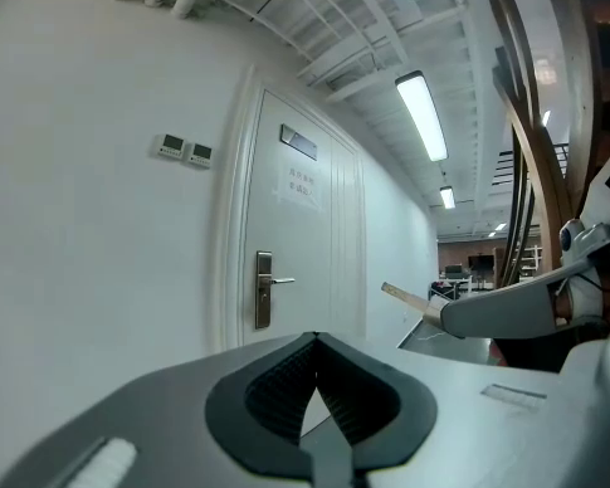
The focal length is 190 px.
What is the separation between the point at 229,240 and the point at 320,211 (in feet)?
1.835

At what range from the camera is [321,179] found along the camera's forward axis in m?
1.101

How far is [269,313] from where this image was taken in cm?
78.6

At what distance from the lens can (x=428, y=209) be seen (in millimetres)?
3726

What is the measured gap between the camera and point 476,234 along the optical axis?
341.8 cm

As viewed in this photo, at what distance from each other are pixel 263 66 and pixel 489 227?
4903 millimetres

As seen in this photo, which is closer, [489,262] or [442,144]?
[442,144]

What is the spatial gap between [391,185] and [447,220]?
2565mm

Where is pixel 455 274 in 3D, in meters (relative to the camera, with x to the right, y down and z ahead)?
(3.207, 0.681, 3.368)

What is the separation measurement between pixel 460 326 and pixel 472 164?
325.2 centimetres

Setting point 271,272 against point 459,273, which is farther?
point 459,273

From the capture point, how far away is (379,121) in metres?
1.642

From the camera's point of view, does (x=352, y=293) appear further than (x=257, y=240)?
Yes

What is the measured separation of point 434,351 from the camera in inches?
71.27

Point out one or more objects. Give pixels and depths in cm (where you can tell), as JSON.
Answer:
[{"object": "key", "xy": [404, 296]}, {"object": "lock plate", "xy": [263, 289], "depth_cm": 77.5}]

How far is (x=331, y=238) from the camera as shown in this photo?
112.9 centimetres

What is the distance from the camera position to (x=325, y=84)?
4.016 feet

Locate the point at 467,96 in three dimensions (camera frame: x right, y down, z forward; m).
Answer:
(1.412, -1.305, 1.071)
